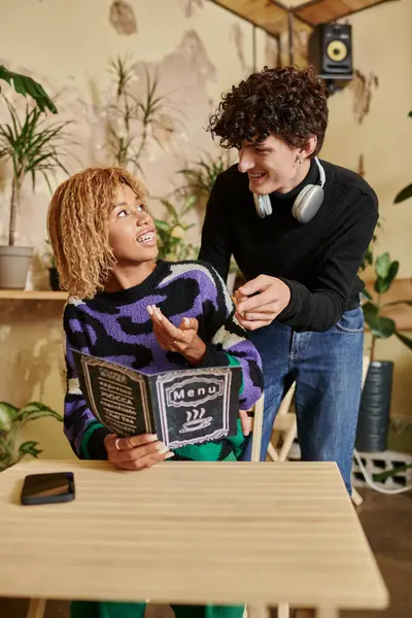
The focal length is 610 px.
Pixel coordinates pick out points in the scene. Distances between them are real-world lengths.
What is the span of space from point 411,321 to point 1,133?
2552mm

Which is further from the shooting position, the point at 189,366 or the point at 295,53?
the point at 295,53

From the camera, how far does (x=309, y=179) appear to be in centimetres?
156

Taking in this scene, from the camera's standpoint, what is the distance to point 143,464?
3.70 feet

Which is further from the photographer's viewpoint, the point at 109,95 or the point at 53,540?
the point at 109,95

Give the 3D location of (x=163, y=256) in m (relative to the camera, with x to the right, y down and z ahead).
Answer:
(-0.22, -0.26, 3.09)

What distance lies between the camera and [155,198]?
11.2 ft

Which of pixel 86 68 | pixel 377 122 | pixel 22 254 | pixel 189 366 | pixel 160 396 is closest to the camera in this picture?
pixel 160 396

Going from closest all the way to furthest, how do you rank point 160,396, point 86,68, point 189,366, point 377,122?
point 160,396, point 189,366, point 86,68, point 377,122

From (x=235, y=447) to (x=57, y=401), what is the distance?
1.83 meters

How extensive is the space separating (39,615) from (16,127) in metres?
2.09

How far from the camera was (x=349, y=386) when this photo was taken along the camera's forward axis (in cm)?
164

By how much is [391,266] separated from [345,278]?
1.97m

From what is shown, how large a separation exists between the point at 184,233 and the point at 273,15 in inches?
63.5

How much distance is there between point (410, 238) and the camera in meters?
3.73

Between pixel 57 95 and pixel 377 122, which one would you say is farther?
pixel 377 122

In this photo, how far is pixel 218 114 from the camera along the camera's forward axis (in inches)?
60.6

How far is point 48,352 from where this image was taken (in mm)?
2996

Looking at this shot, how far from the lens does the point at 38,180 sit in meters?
2.87

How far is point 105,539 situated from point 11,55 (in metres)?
2.51

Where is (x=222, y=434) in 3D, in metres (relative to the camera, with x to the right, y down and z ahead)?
(0.03, 0.23, 1.14)

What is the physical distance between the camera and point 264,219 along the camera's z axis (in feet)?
5.30

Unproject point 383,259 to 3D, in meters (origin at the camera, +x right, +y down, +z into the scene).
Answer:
(0.98, -0.28, 3.38)
